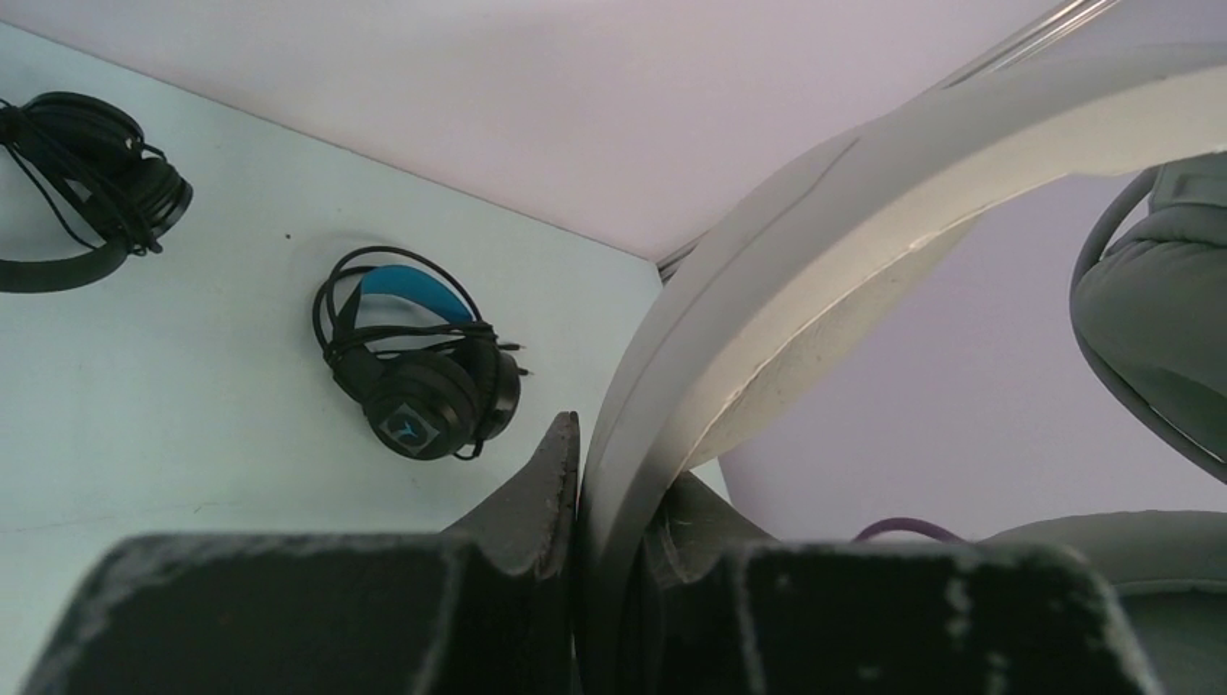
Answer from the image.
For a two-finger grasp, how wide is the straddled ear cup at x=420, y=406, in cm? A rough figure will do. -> around 9 cm
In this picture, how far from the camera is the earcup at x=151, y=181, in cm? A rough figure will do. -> around 45 cm
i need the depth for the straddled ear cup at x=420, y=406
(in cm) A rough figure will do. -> around 53 cm
